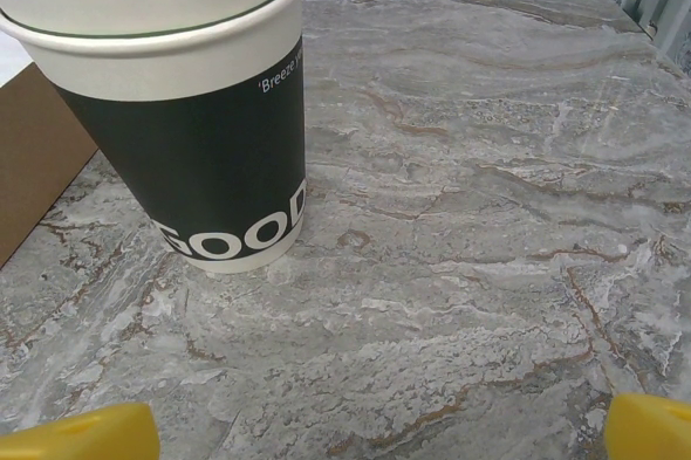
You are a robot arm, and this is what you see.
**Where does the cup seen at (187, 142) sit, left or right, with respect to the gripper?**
Left, that's it.

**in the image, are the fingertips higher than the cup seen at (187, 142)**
No.

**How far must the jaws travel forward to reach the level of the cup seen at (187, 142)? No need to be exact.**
7 centimeters along the approach axis.

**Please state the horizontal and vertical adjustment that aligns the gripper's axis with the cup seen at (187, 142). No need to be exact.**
It's 6 centimeters left and 4 centimeters up in the gripper's frame.

